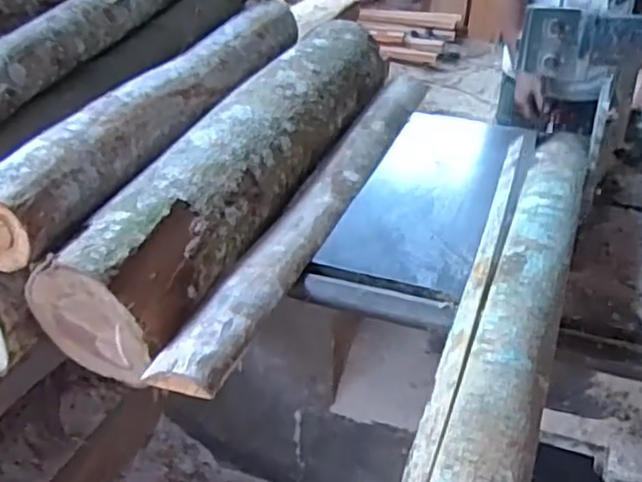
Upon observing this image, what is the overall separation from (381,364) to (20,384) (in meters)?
0.680

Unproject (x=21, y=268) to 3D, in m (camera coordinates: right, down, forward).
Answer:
(-0.445, 0.041, 1.031)

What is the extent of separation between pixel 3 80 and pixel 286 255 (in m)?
0.547

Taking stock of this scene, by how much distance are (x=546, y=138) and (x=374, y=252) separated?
0.385 meters

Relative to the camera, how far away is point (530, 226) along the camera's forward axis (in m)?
1.015

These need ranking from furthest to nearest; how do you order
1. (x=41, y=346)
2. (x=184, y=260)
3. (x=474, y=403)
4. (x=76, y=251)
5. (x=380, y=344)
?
1. (x=380, y=344)
2. (x=41, y=346)
3. (x=184, y=260)
4. (x=76, y=251)
5. (x=474, y=403)

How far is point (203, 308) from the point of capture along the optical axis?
1.053 meters

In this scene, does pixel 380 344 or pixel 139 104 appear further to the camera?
pixel 380 344

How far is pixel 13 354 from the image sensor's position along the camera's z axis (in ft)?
3.563

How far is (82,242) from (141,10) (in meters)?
0.696

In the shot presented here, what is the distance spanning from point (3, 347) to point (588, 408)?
101.7cm

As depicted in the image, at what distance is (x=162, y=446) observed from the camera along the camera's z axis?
5.399 feet

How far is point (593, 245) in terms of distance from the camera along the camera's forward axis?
3.933 ft

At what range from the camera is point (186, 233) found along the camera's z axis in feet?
3.580

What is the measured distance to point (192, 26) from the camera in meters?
1.598

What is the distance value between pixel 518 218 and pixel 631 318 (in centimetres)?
22.4

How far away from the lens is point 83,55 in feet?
4.393

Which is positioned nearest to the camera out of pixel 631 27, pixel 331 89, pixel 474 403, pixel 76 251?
pixel 474 403

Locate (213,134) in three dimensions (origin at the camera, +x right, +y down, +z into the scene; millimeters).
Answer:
(-197, -195, 1273)

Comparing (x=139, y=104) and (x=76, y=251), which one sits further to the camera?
(x=139, y=104)

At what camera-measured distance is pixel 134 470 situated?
5.215ft

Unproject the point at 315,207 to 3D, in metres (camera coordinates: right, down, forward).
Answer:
(-0.010, -0.063, 1.292)

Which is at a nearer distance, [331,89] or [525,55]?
[525,55]
